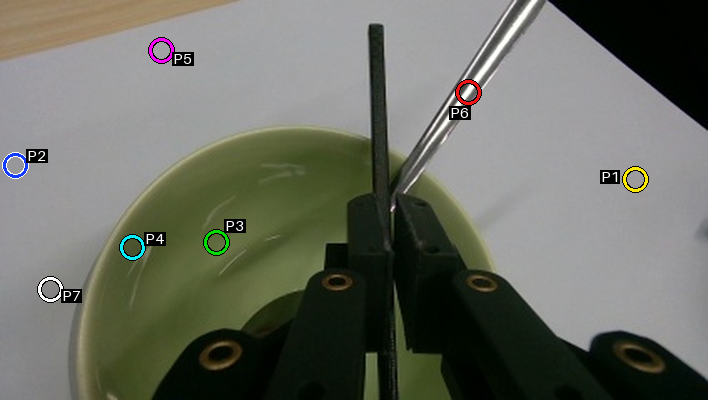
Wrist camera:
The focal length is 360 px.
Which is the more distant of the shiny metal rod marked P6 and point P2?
Point P2
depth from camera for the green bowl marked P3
14.2 centimetres
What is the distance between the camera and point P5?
21.6 centimetres
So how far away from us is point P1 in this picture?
27.8 centimetres
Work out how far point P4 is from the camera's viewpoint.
10.4 centimetres
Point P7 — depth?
14.7 centimetres
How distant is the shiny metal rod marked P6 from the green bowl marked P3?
11.0 centimetres
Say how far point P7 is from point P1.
36.9 centimetres
